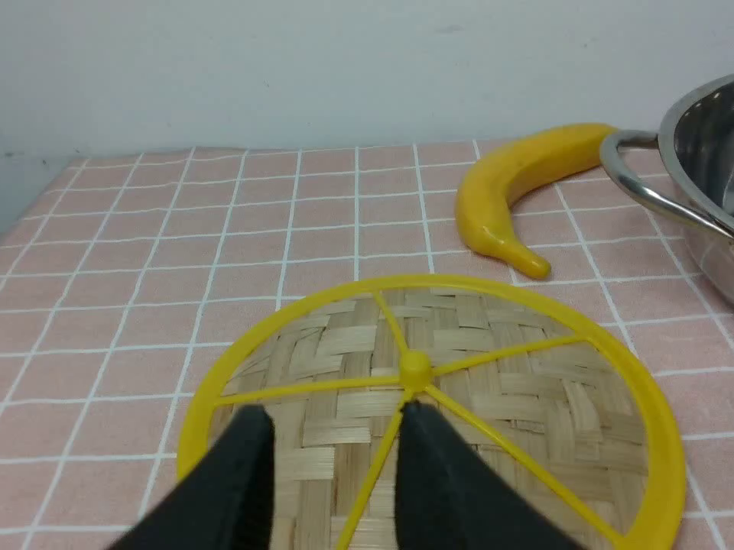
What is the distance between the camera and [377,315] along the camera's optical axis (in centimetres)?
35.8

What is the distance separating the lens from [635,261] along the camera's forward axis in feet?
1.39

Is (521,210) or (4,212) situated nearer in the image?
(521,210)

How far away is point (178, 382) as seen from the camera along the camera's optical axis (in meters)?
0.36

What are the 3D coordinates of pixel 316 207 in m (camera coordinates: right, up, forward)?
(-0.036, 0.049, 0.498)

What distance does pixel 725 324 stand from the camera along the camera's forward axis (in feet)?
1.23

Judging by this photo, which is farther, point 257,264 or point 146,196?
point 146,196

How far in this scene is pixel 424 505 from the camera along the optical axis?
95mm

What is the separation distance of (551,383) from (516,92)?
12.18 inches

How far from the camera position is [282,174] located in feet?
1.78

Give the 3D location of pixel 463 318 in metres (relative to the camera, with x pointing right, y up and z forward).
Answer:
(0.049, -0.022, 0.354)

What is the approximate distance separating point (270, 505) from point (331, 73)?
0.48 m

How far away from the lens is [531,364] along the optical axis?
0.32 meters

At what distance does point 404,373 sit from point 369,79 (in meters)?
0.32

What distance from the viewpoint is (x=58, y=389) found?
36.1 centimetres

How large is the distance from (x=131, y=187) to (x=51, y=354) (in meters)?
0.19

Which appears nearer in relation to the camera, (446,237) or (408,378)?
(408,378)

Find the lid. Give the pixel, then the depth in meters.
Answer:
(479, 396), 0.301 meters
